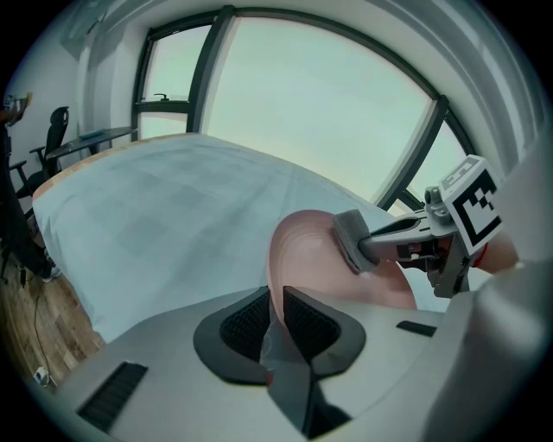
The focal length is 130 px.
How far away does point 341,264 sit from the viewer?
6.86 inches

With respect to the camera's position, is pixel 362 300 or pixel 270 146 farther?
pixel 270 146

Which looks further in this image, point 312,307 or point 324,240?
point 324,240

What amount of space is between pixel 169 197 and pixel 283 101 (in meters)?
0.956

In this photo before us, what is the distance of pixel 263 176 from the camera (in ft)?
1.175

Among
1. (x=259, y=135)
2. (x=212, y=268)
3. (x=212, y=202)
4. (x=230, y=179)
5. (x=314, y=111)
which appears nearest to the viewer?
(x=212, y=268)

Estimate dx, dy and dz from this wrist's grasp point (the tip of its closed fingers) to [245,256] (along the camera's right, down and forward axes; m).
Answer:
(-0.043, -0.013, 0.037)

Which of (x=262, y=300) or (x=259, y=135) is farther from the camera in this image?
(x=259, y=135)

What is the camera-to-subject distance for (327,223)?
0.214 meters

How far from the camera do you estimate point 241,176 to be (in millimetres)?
314

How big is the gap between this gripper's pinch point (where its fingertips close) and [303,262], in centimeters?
5.3

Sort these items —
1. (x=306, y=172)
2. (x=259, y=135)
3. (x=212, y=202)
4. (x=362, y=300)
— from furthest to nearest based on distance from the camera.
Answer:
(x=259, y=135) > (x=306, y=172) > (x=212, y=202) > (x=362, y=300)

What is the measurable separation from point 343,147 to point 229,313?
41.44 inches

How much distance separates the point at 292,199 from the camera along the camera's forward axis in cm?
30.5

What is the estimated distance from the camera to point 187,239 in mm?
134

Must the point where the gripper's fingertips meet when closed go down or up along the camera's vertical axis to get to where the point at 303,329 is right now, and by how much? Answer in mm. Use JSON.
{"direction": "down", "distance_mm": 23}

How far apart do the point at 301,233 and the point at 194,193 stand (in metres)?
0.187

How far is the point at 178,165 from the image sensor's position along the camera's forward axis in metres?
0.257

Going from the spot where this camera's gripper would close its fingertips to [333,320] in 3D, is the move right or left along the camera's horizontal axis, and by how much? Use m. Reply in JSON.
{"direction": "right", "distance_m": 0.022}

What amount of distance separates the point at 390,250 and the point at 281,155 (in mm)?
952

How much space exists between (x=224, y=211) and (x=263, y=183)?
0.158 meters

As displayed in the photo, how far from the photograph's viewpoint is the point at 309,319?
0.072m

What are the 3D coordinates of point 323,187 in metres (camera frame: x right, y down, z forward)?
(0.186, -0.136, 0.491)

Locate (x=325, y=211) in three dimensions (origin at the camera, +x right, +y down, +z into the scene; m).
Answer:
(0.083, -0.017, 0.213)

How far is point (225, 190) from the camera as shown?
0.786ft

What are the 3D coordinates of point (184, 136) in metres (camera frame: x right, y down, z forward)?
(-0.444, -0.413, 0.489)

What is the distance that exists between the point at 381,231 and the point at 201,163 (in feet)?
1.373
